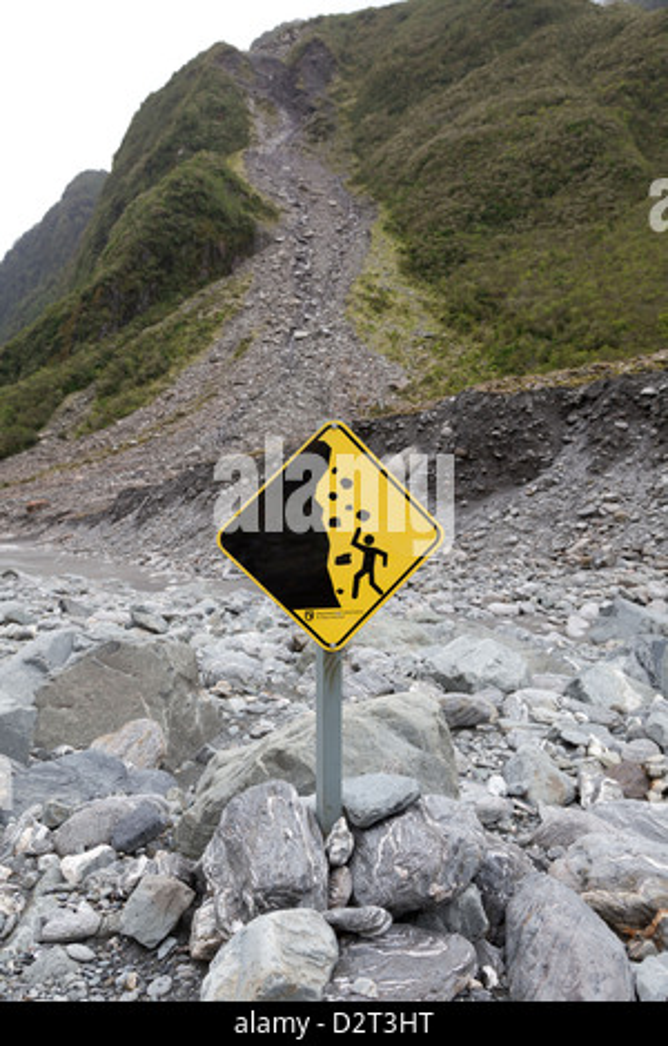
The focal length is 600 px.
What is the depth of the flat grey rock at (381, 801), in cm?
267.4
